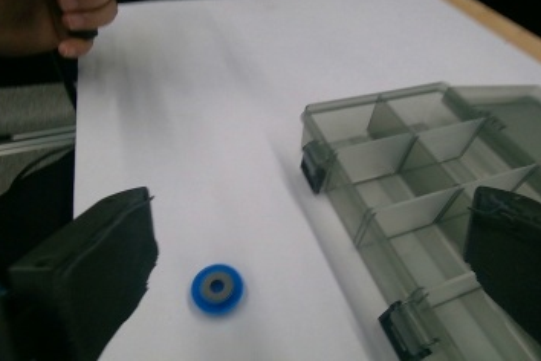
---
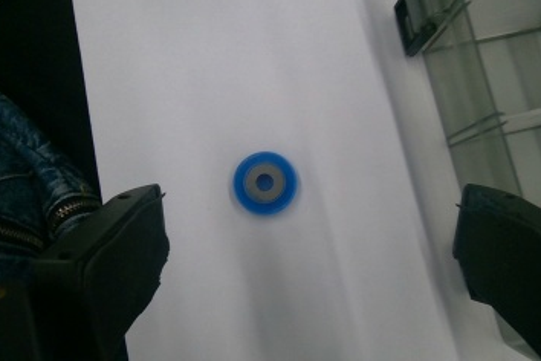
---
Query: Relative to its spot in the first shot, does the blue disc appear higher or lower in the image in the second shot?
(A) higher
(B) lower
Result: (A)
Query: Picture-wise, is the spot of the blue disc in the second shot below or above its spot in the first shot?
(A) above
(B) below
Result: (A)
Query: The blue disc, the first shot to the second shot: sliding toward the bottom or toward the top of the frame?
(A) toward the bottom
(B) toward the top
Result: (B)
